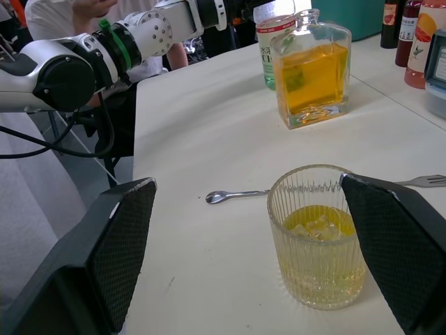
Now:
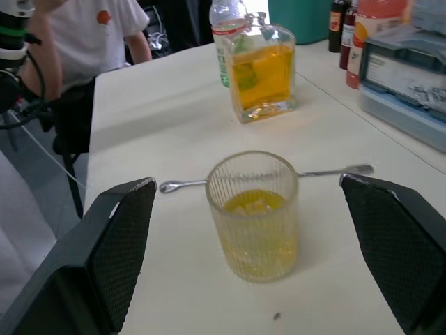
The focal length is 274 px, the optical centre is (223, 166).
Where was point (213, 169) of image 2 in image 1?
[274, 184]
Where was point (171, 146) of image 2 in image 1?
[215, 153]
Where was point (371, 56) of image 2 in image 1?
[442, 50]
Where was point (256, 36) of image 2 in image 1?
[307, 36]
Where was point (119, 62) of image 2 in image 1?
[157, 69]
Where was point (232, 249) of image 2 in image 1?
[292, 273]
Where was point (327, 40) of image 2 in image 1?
[379, 35]
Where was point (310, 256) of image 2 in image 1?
hidden
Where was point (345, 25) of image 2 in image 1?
[404, 18]
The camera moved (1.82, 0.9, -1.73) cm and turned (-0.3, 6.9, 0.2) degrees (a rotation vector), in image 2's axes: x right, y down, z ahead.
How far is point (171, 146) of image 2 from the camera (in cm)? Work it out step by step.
Match in image 1: (215, 153)
Lens distortion: small
Corrected for the turn = (215, 153) rotated by (0.3, -6.9, -0.2) degrees = (182, 151)
Shift in x = 182 − 171 = 11 px
Pixels from centre = 182 − 223 = -41 px
Depth = (focal length × move right − pixels from centre × move ahead) / shift = (274 × 1.82 − (-41) × (-1.73)) / 11 = (498.68 − 70.93) / 11 = 427.75 / 11 = 38.9 cm
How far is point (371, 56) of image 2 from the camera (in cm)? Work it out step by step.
Match in image 1: (442, 50)
Lens distortion: too large to triangulate
Depth ≈ 35.3 cm
